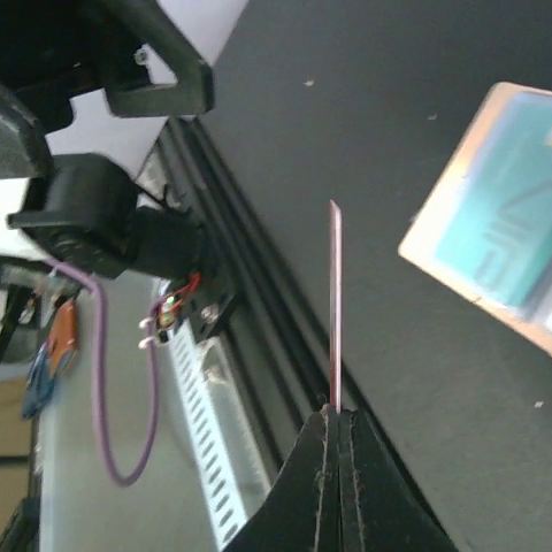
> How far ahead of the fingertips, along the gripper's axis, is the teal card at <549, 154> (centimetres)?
13.4 centimetres forward.
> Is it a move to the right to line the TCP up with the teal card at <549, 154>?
yes
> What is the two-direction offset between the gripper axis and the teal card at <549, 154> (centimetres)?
9.5 centimetres right; 3.4 centimetres up.
